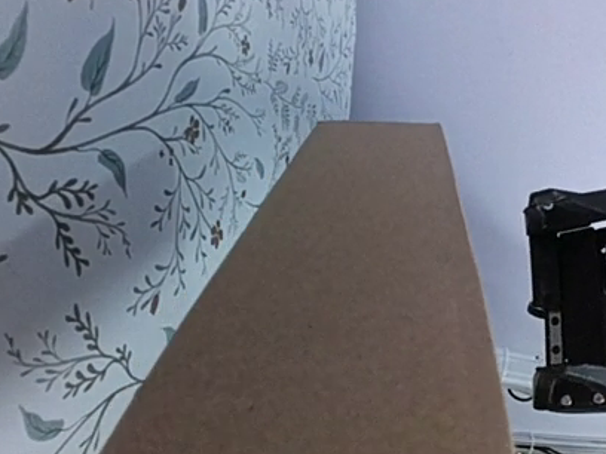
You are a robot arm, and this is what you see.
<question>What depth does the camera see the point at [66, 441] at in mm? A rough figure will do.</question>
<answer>Approx. 172 mm.</answer>
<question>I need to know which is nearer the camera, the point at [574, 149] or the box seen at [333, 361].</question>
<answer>The box seen at [333, 361].</answer>
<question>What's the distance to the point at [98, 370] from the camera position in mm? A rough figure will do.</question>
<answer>Approx. 195 mm.</answer>
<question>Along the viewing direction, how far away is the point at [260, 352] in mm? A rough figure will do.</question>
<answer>Approx. 72 mm.</answer>
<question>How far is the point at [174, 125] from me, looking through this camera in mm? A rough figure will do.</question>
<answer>Approx. 239 mm.</answer>
